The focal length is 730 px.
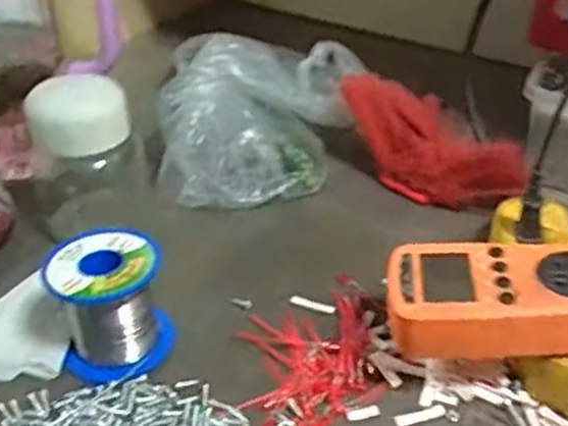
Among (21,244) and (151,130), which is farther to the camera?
(151,130)

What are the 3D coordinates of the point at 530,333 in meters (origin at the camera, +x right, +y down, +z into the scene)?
(0.126, 0.062, 0.368)

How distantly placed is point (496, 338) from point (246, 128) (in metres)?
0.279

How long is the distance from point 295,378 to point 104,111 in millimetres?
211

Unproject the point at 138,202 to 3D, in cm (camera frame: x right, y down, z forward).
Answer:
(-11.3, -0.8, 57.4)

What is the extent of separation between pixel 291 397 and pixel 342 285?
10.3 cm

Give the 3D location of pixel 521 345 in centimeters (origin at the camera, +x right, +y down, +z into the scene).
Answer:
(12.2, 6.9, 37.2)

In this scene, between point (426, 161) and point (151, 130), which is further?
point (151, 130)

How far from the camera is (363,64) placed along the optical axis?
65.4 centimetres

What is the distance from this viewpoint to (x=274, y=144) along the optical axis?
1.866 ft

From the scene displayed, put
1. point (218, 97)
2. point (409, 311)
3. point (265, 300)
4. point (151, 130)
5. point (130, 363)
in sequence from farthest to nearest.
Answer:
point (151, 130), point (218, 97), point (265, 300), point (130, 363), point (409, 311)

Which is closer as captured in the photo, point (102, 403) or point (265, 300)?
point (102, 403)

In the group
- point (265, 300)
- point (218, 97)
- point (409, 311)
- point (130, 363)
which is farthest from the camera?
point (218, 97)

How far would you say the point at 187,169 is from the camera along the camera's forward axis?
1.818 feet

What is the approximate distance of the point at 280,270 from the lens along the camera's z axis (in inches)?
21.33

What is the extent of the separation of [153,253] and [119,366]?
68 mm

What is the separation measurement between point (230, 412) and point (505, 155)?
275mm

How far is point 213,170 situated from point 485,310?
0.261 m

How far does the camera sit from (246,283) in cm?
51.6

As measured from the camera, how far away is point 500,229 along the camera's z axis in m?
0.503

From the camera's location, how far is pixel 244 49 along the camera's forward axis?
0.592m

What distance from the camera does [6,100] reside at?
0.558 metres

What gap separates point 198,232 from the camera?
534 mm
